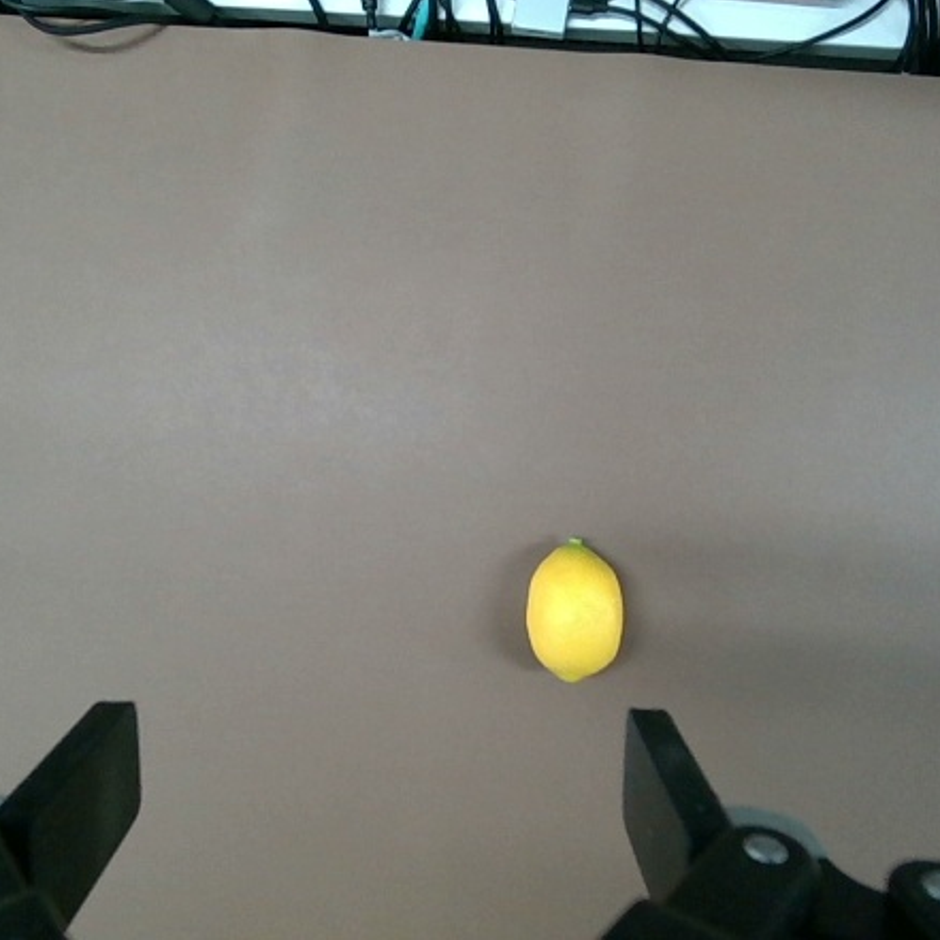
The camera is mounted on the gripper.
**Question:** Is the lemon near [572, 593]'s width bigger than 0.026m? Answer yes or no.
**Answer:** yes

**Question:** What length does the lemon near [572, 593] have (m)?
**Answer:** 0.094m

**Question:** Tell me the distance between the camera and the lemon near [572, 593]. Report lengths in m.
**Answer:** 0.528m

